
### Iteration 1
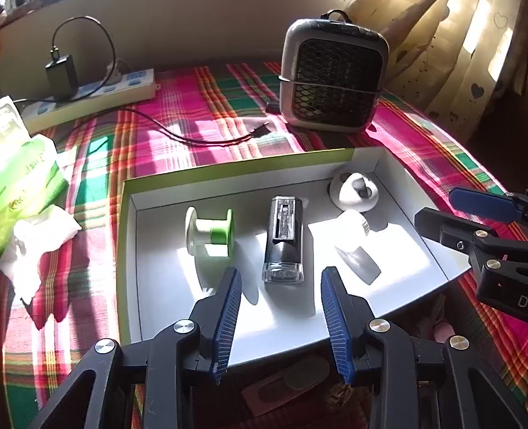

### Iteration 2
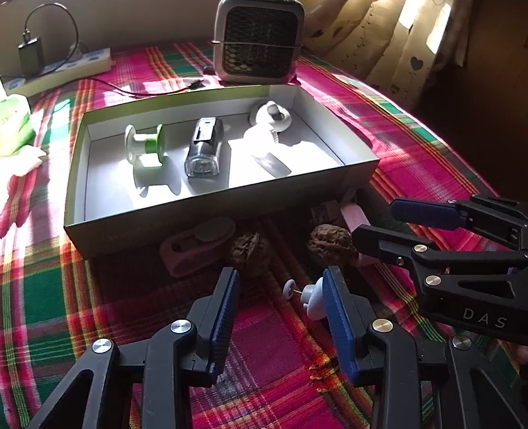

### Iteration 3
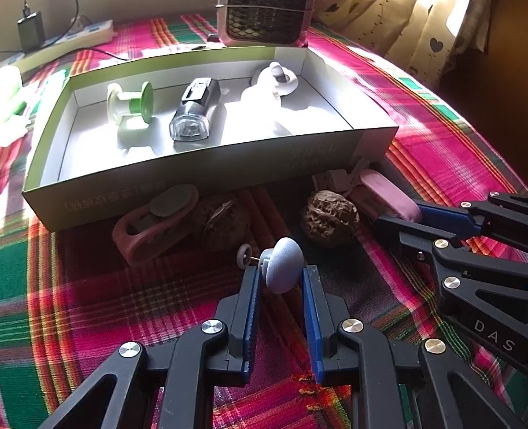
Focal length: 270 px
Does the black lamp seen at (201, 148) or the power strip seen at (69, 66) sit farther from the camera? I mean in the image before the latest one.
The power strip is further away.
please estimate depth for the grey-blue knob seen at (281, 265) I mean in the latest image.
11.3 centimeters from the camera.
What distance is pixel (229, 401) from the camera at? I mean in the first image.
13.0 centimeters from the camera.
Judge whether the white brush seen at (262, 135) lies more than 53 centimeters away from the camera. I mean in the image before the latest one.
No.
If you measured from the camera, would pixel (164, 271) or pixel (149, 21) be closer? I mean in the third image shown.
That would be pixel (164, 271).
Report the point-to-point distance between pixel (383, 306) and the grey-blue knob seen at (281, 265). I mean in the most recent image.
6.4 centimeters
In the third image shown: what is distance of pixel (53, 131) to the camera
Approximately 14.4 centimeters.
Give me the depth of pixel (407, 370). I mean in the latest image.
6.0 centimeters, roughly.
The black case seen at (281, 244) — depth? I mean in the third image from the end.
Approximately 17.8 centimeters.
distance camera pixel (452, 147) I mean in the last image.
23.6 centimeters, roughly.
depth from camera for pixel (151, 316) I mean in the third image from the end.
Somewhere near 15.9 centimeters.
